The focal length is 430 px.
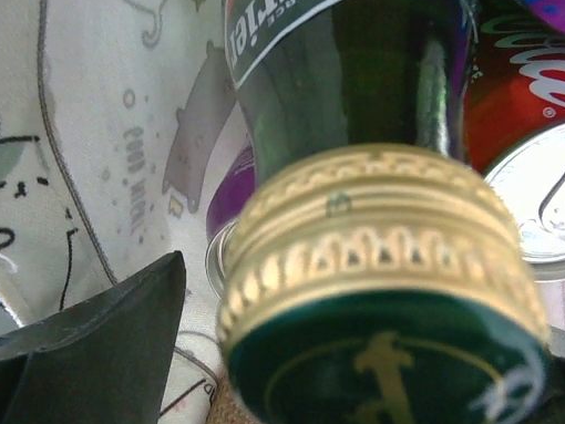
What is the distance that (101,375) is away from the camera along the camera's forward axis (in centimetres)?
8.9

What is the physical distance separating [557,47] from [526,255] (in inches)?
2.19

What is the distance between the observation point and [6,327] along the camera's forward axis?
0.35m

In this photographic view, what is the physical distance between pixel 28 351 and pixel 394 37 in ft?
0.26

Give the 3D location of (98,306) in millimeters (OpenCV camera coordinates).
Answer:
(-43, 22, 100)

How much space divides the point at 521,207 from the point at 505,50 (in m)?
0.04

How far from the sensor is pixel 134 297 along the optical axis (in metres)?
0.11

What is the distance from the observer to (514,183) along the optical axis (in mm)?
104

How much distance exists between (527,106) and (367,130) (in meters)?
0.06

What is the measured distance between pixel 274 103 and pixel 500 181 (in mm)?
63

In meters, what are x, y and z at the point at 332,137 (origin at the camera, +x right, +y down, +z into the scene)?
(0.008, -0.011, 0.065)

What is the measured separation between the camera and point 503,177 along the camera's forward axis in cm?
10.3

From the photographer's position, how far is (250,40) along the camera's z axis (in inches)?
3.10

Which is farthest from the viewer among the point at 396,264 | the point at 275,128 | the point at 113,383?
the point at 113,383

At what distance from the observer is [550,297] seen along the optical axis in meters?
0.16

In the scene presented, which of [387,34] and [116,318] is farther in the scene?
[116,318]

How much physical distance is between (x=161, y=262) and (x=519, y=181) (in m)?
0.10

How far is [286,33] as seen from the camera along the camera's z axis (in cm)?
7.2

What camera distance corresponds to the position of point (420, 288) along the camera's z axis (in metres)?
0.05

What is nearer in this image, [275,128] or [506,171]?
[275,128]

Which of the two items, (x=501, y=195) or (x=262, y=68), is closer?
(x=262, y=68)

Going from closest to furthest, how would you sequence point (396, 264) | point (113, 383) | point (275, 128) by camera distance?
point (396, 264), point (275, 128), point (113, 383)

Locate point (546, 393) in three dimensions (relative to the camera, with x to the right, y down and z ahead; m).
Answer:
(0.036, 0.025, 0.057)
